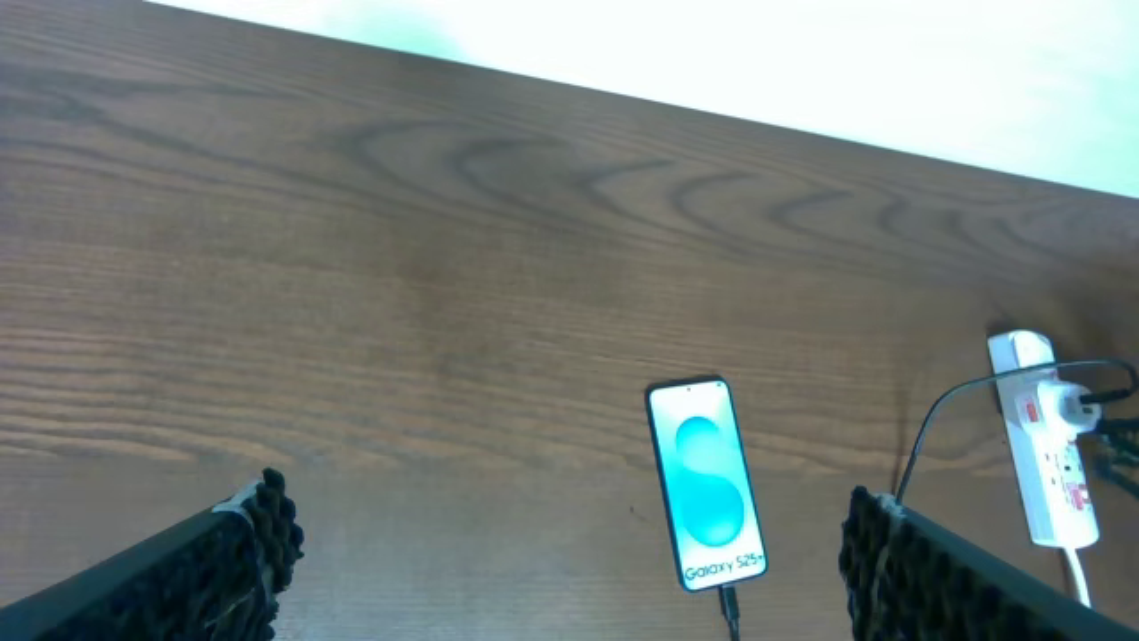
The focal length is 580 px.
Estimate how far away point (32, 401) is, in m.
0.36
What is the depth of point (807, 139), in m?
0.61
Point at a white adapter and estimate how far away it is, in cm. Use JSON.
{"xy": [1050, 417], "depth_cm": 52.4}
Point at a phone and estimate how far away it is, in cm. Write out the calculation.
Pixel: (698, 444)
Edge pixels: (686, 379), (725, 582)
Span in the image = √((725 - 686)² + (582 - 379)²) = 207 px
Physical span ≈ 16.0 cm
Depth = focal length × physical span / span in the image = 580 × 16.0 / 207 = 44.8 cm
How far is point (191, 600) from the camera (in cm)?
7.5
